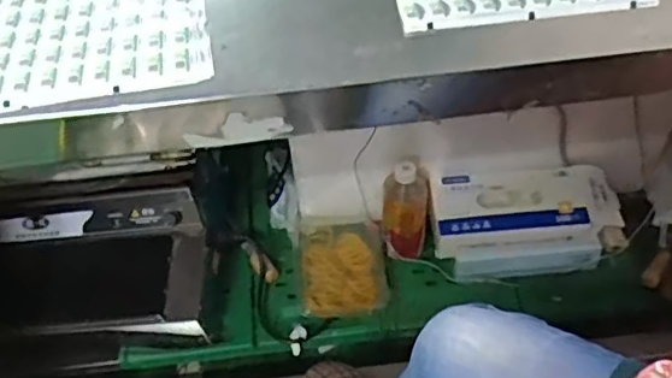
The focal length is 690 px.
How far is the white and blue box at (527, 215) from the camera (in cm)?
104.3
